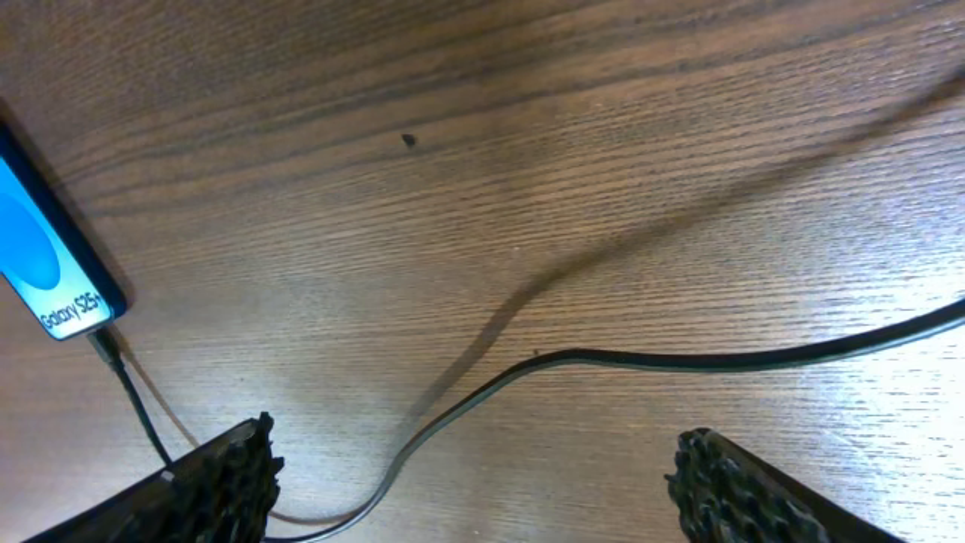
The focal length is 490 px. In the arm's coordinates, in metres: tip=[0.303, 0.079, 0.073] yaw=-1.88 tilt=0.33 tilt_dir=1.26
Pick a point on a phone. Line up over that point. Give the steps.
Phone: pixel (62, 281)
Going straight down, the gripper lands at: (557, 278)
Offset right in the image ≈ -0.254 m
Offset up in the image ≈ -0.040 m
Image right, in the arm's axes = (cos(yaw), sin(yaw)) = (cos(-1.88), sin(-1.88)) = (-0.304, -0.953)
Image up, in the arm's axes = (-sin(yaw), cos(yaw)) = (0.953, -0.304)
Move = offset right × image right + offset up × image up = -0.254 × (-0.304, -0.953) + (-0.040) × (0.953, -0.304) = (0.039, 0.254) m
New position = tip + move = (0.303, 0.079) + (0.039, 0.254) = (0.342, 0.333) m
Length of the move = √(0.039² + 0.254²) = 0.257 m
Lined up before the move (within 0.02 m)? 0.257 ≥ 0.02, so no
